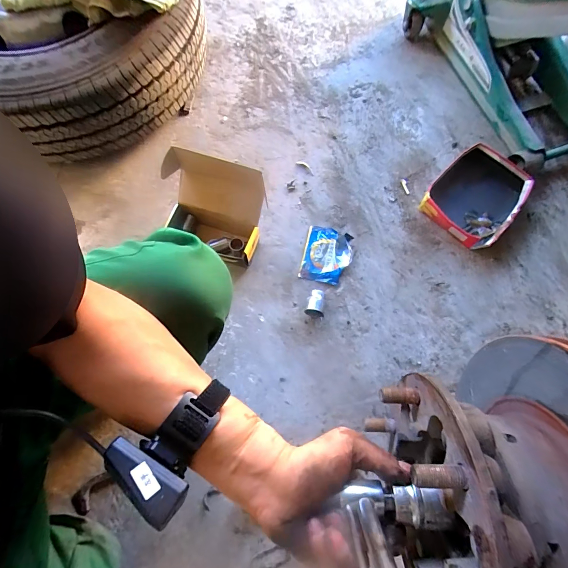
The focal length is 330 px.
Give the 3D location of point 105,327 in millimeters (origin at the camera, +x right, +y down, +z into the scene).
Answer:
(-145, 35, 267)

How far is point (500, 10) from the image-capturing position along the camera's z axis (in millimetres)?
735

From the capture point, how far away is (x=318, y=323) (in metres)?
0.659

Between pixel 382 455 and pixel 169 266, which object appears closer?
pixel 382 455

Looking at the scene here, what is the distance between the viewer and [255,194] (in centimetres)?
61.2

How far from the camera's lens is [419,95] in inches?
32.85

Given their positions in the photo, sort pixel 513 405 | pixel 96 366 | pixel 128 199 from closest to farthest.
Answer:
pixel 96 366 < pixel 513 405 < pixel 128 199

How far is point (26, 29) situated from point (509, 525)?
3.158 feet

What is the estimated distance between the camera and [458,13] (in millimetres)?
798

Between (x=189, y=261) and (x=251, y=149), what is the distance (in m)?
0.540

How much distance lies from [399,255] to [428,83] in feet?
1.607

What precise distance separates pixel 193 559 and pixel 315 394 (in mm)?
328

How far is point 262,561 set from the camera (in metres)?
0.539

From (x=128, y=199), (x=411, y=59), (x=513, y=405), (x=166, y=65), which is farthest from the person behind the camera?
(x=411, y=59)

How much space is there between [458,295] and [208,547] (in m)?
0.644

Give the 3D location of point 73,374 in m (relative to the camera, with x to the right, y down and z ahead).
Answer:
(-0.165, 0.071, 0.258)

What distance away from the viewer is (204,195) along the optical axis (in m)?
0.647

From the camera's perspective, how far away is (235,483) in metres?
0.266

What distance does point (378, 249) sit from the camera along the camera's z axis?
27.67 inches

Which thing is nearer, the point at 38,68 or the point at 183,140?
the point at 38,68

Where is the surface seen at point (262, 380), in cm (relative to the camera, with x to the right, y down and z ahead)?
(-4.0, 18.1, 61.9)

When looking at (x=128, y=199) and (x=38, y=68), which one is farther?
(x=128, y=199)

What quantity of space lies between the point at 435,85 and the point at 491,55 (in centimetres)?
12.3
